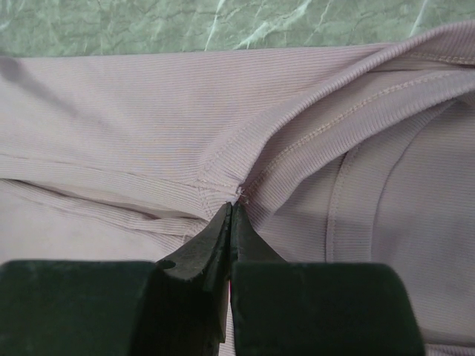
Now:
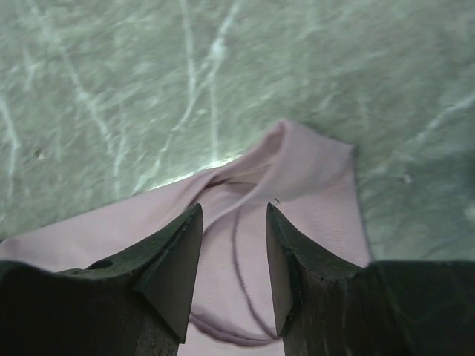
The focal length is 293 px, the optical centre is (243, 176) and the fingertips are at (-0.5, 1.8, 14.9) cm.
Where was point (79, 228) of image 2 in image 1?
[124, 77]
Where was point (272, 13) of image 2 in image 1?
out of view
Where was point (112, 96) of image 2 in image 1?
out of view
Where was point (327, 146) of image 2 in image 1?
out of view
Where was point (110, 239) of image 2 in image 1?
[171, 108]
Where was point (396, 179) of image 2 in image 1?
out of view
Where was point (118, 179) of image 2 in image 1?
[219, 16]
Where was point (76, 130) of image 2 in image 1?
out of view
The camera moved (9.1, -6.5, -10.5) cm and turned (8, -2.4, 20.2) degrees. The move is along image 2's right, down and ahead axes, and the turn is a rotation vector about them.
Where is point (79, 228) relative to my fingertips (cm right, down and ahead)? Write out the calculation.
Match in image 1: (124, 77)
Lens distortion: small
With the camera's turn undone = (124, 77) rotated by (-8, 2.4, -20.2) degrees = (122, 164)
Shift in y = 164 - 228 = -64 px
Pixels from centre = 164 - 176 = -12 px
Depth = (focal length × move down - pixels from centre × move ahead) / shift = (293 × (-6.5) - (-12) × (-10.5)) / (-64) = (-1904.5 - 126) / (-64) = -2030.5 / (-64) = 31.7 cm
Right of the camera ≈ -18.0 cm
Down from the camera ≈ 5.7 cm
From the fingertips = (right, down, depth) - fingertips = (-18.0, 5.7, 31.7) - (-0.5, 1.8, 14.9) = (-17.5, 3.9, 16.8) cm
Between the fingers? no
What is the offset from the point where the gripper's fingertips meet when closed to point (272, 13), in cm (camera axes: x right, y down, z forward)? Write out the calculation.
Match in image 1: out of view, so can't triangulate
Estimated depth ≈ 23.6 cm
Right of the camera ≈ 2.3 cm
Down from the camera ≈ -13.3 cm
From the fingertips = (right, down, depth) - fingertips = (2.3, -13.3, 23.6) - (-0.5, 1.8, 14.9) = (2.8, -15.1, 8.7) cm
Between the fingers? no
